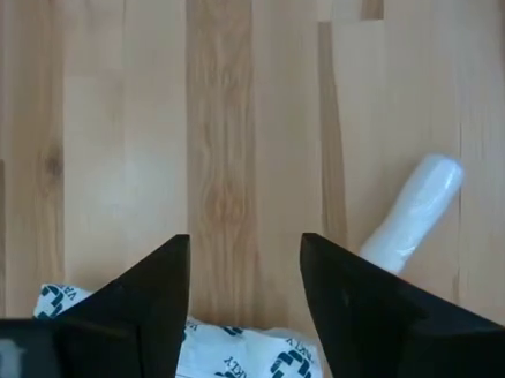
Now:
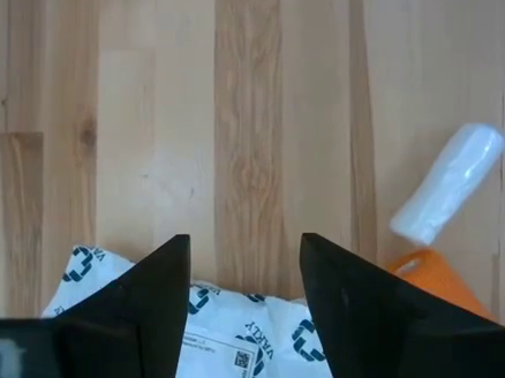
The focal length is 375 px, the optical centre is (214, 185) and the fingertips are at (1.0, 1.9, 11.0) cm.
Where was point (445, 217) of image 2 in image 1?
[411, 247]
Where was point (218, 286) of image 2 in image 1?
[195, 319]
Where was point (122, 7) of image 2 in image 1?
[88, 29]
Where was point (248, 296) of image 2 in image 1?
[225, 329]
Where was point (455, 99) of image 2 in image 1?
[419, 130]
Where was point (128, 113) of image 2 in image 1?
[96, 141]
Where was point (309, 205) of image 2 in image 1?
[282, 236]
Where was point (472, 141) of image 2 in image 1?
[435, 171]
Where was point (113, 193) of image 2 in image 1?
[82, 225]
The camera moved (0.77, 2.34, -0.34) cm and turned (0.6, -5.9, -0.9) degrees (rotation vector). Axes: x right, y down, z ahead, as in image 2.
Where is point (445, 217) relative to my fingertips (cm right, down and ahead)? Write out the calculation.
Match in image 1: (411, 247)
Lens distortion: small
Without the rotation = (411, 247) rotated by (-0.6, 5.9, 0.9) degrees = (463, 259)
Shift in y = 259 − 217 = 42 px
Pixels from centre = 259 − 185 = 74 px
Depth = (focal length × move down − pixels from centre × move ahead) ÷ shift = (375 × 2.34 − 74 × (-0.34)) ÷ 42 = (877.5 − (-25.16)) ÷ 42 = 902.66 ÷ 42 = 21.5 cm
Right of the camera ≈ 13.4 cm
Down from the camera ≈ 1.9 cm
Offset = (right, down, depth) − fingertips = (13.4, 1.9, 21.5) − (1.0, 1.9, 11.0) = (12.4, 0.0, 10.5) cm
Between the fingers? no
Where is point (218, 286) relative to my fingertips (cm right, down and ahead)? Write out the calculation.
Match in image 1: (195, 319)
Lens distortion: small
Without the rotation = (195, 319) rotated by (-0.6, 5.9, 0.9) degrees = (232, 323)
Shift in y = 323 − 286 = 37 px
Pixels from centre = 323 − 185 = 138 px
Depth = (focal length × move down − pixels from centre × move ahead) ÷ shift = (375 × 2.34 − 138 × (-0.34)) ÷ 37 = (877.5 − (-46.92)) ÷ 37 = 924.42 ÷ 37 = 25.0 cm
Right of the camera = (x − centre x) × depth ÷ focal length = (218 − 214) × 25.0 ÷ 375 = 0.3 cm
Down from the camera = (y − centre y) × depth ÷ focal length = (286 − 185) × 25.0 ÷ 375 = 6.7 cm
Offset = (right, down, depth) − fingertips = (0.3, 6.7, 25.0) − (1.0, 1.9, 11.0) = (-0.7, 4.8, 14.0) cm
Between the fingers? no
